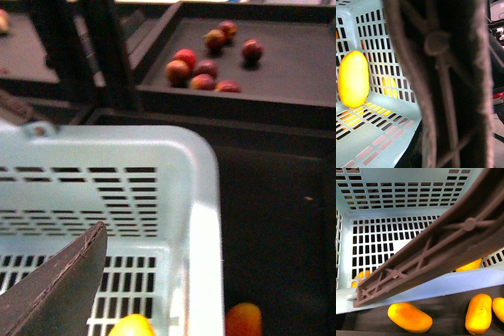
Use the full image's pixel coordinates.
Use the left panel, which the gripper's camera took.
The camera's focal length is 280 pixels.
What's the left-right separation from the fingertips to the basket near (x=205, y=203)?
left: 4 mm
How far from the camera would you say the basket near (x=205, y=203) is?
181 mm
